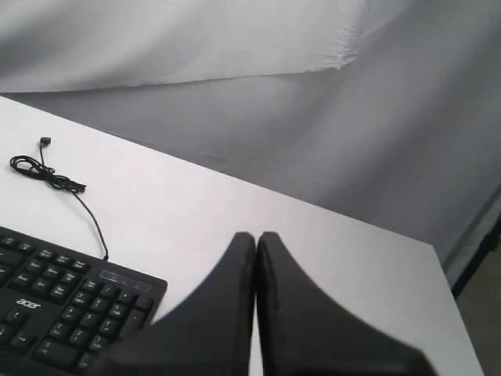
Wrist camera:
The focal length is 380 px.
Q: Going by the picture from the wrist, should the gripper shift up or shift down to point at the keyboard at (x=70, y=303)?
A: Down.
Q: Is the keyboard at (x=70, y=303) left or right of the robot hand?
A: Left.
Q: Quick check: fingertips to the keyboard at (x=70, y=303), along the approach axis, how far?
A: 21.5 centimeters.
